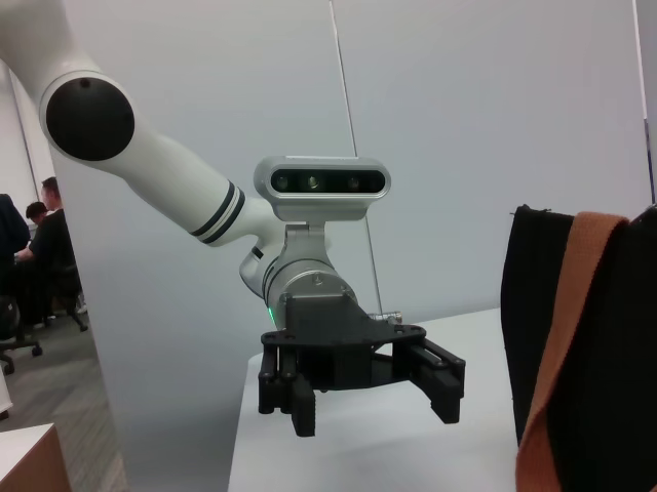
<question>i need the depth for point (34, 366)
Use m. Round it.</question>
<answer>About 2.84 m.</answer>
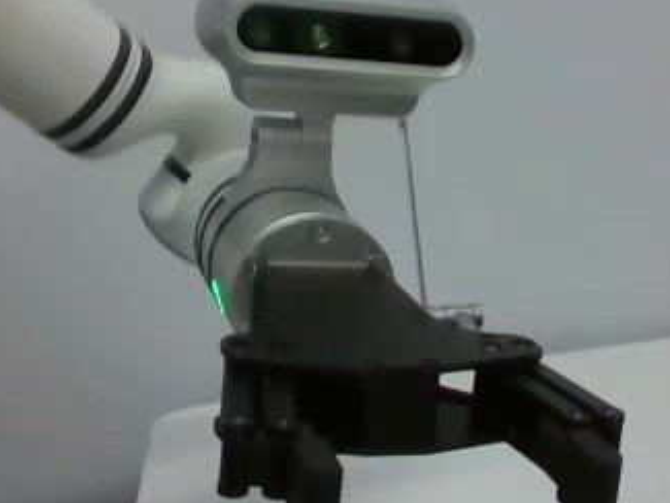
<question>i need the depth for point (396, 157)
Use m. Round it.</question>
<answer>About 0.82 m.</answer>
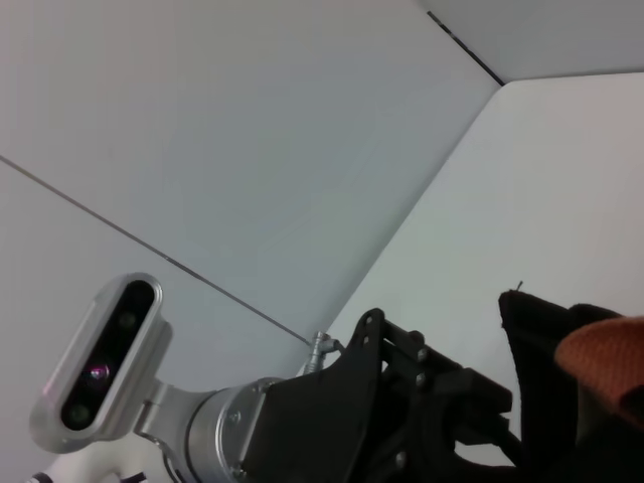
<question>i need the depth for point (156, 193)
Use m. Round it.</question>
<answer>About 0.65 m.</answer>
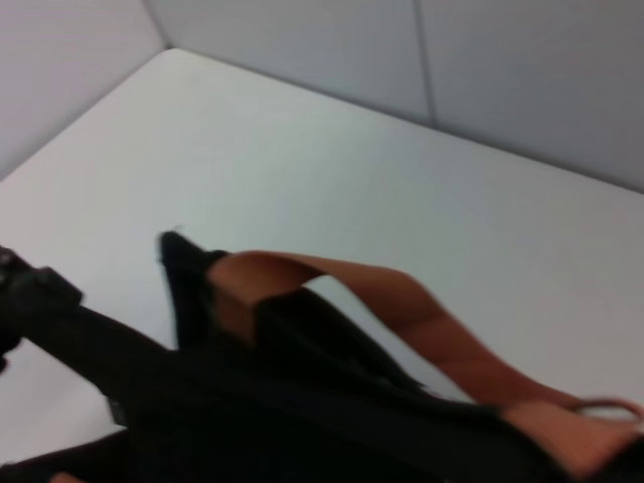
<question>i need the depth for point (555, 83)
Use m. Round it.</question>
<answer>About 0.46 m.</answer>
